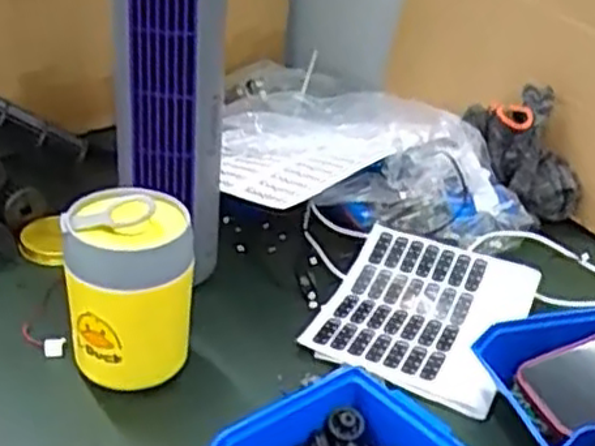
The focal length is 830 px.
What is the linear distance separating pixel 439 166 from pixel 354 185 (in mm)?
83

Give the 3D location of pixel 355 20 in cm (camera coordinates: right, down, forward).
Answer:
(9.1, -32.0, 133.1)

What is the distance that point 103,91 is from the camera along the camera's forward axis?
0.976 m

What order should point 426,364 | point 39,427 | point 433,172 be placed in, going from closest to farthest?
point 39,427, point 426,364, point 433,172

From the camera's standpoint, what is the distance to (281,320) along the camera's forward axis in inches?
28.74

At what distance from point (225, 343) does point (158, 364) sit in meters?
0.096

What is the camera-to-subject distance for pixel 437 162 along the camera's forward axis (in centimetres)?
79.7

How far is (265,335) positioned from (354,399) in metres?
0.160

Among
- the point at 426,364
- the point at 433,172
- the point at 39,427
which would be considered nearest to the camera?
the point at 39,427

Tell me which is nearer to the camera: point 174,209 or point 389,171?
point 174,209

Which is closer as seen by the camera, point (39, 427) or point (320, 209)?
point (39, 427)

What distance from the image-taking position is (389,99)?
1061mm

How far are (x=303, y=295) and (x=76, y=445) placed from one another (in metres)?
0.262

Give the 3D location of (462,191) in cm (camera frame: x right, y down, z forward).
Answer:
(16.0, -3.1, 82.2)

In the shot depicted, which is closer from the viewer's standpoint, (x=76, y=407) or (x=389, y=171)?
(x=76, y=407)

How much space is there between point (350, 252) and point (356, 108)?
0.295 metres

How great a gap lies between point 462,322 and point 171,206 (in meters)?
0.281

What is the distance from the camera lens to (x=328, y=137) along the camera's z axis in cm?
88.4

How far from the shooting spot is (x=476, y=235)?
829 millimetres

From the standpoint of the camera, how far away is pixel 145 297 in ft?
1.912

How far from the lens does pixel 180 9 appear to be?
62.8 centimetres

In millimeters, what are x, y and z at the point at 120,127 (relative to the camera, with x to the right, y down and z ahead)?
(-217, -117, 1009)

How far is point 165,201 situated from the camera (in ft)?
2.028
